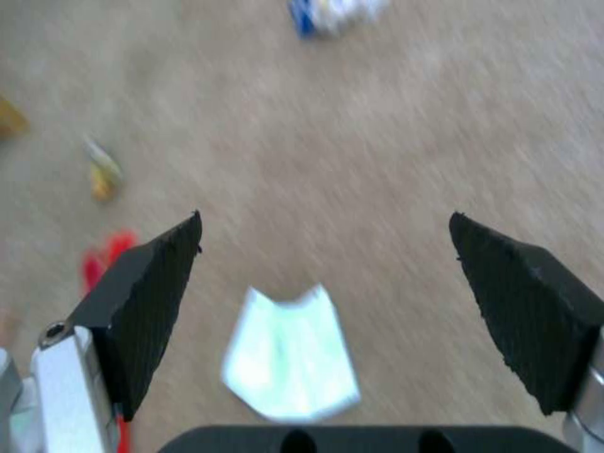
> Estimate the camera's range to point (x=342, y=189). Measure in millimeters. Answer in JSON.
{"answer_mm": 400}
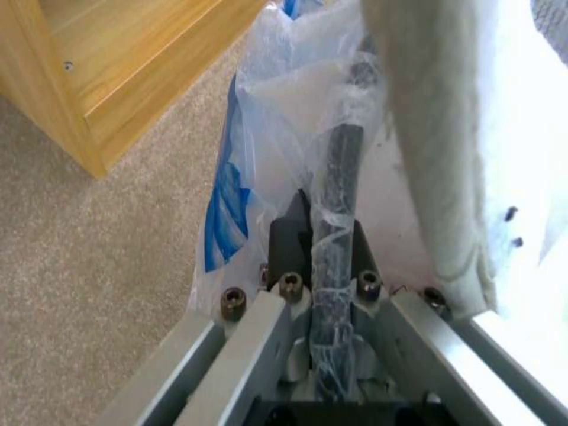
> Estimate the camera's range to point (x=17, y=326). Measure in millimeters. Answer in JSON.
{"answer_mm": 346}
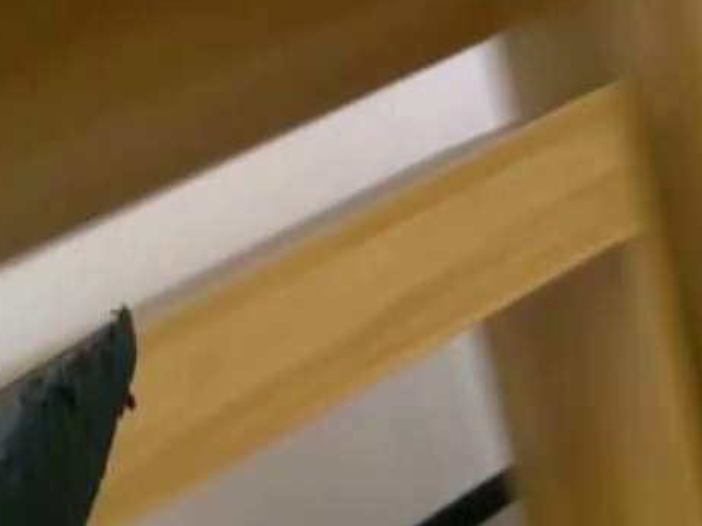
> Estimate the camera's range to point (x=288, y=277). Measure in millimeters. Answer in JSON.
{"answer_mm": 543}
